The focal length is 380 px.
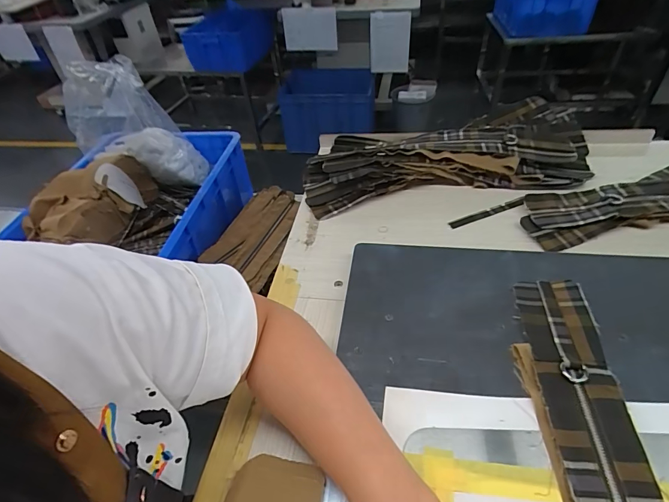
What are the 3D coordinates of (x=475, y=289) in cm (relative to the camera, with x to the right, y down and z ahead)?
(17.0, 4.6, 46.3)

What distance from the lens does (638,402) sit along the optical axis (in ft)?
1.146

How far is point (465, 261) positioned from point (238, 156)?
642 mm

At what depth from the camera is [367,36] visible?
1.767 metres

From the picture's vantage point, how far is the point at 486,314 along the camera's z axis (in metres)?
0.432

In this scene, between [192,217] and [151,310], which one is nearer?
[151,310]

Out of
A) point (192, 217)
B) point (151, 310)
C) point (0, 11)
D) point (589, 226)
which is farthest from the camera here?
point (0, 11)

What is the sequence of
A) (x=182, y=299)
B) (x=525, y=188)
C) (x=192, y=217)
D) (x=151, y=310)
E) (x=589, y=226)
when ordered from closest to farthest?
(x=151, y=310)
(x=182, y=299)
(x=589, y=226)
(x=525, y=188)
(x=192, y=217)

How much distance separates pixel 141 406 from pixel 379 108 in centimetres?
223.4

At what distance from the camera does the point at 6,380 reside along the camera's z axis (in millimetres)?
182

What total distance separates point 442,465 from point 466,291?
20.2cm

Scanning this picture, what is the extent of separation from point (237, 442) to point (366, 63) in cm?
194.9

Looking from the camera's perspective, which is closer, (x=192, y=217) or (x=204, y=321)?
(x=204, y=321)

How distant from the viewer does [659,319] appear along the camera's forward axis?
411 millimetres

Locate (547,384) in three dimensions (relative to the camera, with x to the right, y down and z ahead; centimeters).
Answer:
(20.1, 12.7, 36.4)

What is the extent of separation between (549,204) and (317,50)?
1617 millimetres

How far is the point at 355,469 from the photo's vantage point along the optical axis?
0.931 feet

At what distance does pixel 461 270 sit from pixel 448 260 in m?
0.023

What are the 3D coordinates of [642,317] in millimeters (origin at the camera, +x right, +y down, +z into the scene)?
(332, 72, 415)

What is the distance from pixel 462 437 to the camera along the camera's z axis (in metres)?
0.342

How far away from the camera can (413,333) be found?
42.1cm

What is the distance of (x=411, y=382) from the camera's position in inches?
15.06

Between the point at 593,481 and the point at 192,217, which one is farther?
the point at 192,217
